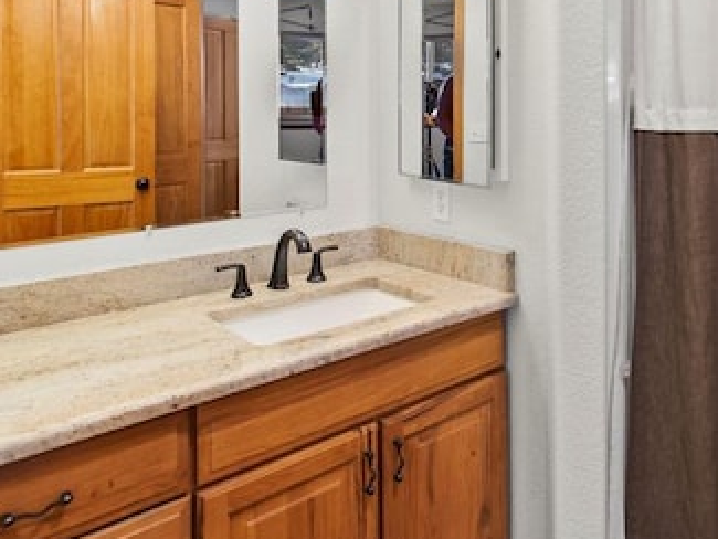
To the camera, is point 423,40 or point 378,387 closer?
point 378,387

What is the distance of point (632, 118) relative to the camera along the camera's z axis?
1.51 meters

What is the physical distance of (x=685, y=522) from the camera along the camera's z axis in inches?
61.7

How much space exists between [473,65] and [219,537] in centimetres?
121

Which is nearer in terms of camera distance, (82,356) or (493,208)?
(82,356)

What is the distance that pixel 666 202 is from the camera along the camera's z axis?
4.93 feet

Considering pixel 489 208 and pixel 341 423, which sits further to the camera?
pixel 489 208

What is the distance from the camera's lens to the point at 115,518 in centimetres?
122

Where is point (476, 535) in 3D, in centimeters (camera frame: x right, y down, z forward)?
(31, 66, 170)

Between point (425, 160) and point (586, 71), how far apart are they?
573mm

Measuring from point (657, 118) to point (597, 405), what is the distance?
720 millimetres

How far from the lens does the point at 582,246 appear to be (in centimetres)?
150

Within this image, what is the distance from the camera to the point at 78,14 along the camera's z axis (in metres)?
1.60

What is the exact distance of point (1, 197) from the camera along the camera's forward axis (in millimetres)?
1592

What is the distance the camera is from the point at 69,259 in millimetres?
1684

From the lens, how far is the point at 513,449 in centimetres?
176

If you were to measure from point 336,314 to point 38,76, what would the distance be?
2.88 ft

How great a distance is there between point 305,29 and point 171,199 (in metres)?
0.62

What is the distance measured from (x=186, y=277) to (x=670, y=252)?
1.23 m

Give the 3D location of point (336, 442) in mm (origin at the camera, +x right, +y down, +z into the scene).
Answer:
(-32, 354, 1450)

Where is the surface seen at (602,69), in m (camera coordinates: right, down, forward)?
(0.57, -0.47, 1.43)
